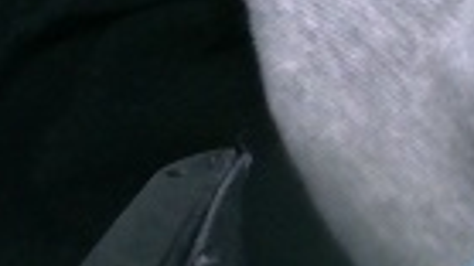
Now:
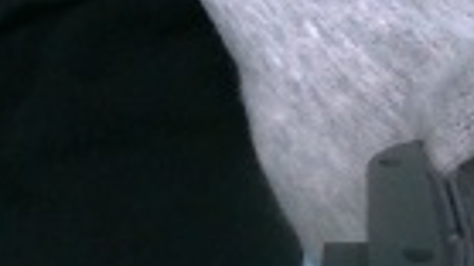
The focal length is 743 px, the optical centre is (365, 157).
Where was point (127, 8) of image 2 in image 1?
[174, 23]
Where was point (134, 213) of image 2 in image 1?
hidden
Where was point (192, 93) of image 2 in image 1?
[239, 117]
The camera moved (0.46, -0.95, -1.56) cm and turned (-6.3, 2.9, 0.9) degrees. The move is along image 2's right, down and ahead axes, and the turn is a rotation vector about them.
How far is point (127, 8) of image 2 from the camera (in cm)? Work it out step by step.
In image 1: (174, 23)
Lens distortion: small
Without the rotation = (174, 23) rotated by (6.3, -2.9, -0.9) degrees = (125, -63)
Shift in y = -63 − 8 = -71 px
Pixels from centre = -63 − 157 = -220 px
Depth = (focal length × move down − pixels from centre × move ahead) ÷ shift = (743 × (-0.95) − (-220) × (-1.56)) ÷ (-71) = (-705.85 − 343.2) ÷ (-71) = -1049.05 ÷ (-71) = 14.8 cm
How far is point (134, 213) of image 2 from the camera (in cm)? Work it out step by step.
In image 1: hidden, so can't triangulate
Depth by eye ≈ 15.9 cm
